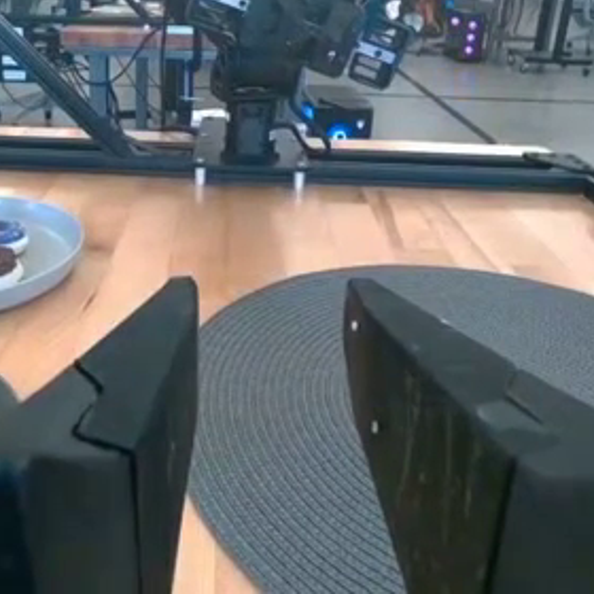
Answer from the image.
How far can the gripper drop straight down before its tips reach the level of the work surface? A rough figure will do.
around 191 millimetres
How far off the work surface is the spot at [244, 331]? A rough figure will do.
around 0 millimetres
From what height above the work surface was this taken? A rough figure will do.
around 250 millimetres
